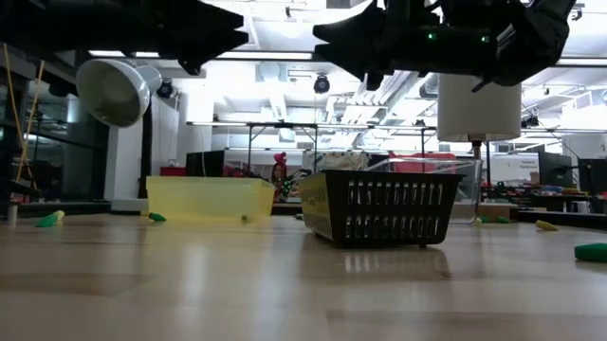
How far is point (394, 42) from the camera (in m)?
0.32
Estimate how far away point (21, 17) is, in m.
0.34
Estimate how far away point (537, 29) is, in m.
0.34
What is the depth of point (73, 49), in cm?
36.3
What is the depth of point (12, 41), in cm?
33.8
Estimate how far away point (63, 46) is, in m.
0.35
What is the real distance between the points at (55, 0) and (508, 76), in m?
0.52
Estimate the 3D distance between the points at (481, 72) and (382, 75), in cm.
12.4
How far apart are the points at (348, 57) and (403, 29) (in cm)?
12.4
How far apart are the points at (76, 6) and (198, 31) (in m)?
0.13
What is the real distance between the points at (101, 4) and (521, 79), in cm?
48.6
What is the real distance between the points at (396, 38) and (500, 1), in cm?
17.4
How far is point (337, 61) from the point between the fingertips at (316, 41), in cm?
3.9
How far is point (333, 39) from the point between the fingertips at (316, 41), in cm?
4.0
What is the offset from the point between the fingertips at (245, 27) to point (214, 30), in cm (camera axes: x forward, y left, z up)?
-2.7, 2.8, -1.5
